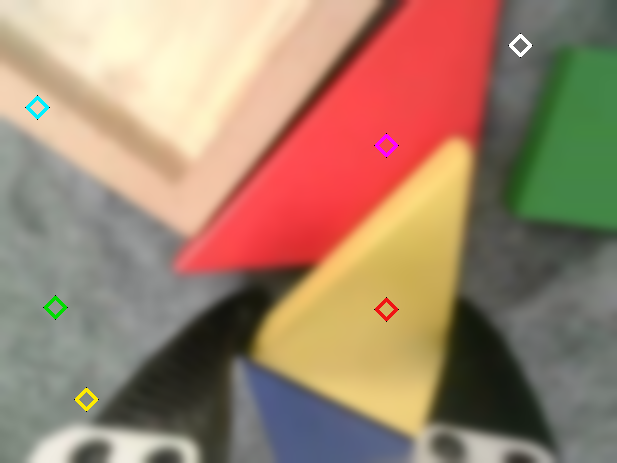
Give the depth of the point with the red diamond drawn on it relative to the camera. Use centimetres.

10.3 centimetres

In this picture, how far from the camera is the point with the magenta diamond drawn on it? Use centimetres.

9.0 centimetres

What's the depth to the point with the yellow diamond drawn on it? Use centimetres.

13.6 centimetres

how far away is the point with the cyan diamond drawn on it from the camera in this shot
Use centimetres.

8.7 centimetres

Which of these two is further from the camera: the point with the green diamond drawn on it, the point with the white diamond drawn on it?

The point with the green diamond drawn on it

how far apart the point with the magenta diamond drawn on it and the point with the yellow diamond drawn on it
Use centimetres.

12.1 centimetres

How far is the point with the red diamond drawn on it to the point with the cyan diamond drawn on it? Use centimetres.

8.6 centimetres

